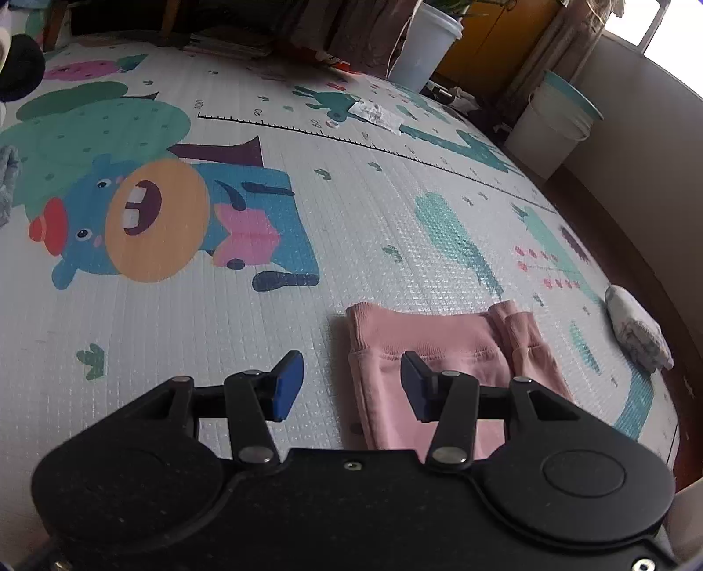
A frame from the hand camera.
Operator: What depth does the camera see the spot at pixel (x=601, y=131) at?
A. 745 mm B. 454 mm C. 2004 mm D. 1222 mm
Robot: D. 1222 mm
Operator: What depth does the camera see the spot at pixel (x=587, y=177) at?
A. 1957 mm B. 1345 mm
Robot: B. 1345 mm
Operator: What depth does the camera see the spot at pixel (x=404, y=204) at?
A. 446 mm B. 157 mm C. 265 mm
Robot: A. 446 mm
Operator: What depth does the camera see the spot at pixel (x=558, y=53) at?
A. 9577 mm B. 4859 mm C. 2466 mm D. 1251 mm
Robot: D. 1251 mm
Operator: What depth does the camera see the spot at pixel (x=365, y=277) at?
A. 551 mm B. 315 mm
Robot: B. 315 mm
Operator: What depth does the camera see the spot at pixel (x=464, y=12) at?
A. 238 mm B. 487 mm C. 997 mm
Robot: C. 997 mm
